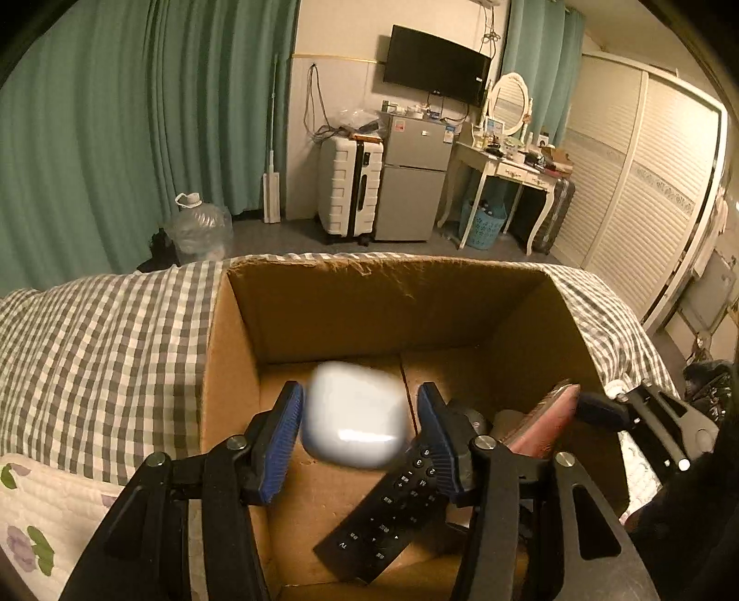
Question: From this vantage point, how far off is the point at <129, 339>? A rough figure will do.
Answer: 21 cm from the camera.

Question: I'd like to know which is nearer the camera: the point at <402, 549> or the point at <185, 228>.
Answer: It's the point at <402, 549>.

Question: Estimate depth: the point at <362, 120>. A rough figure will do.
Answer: It's roughly 126 cm from the lens.

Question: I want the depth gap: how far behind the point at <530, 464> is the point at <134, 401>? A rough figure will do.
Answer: Just about 10 cm.

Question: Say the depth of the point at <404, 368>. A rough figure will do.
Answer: Maybe 23 cm.

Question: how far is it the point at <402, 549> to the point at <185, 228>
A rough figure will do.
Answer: Just about 141 cm.

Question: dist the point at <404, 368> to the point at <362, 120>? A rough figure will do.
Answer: They're about 150 cm apart.

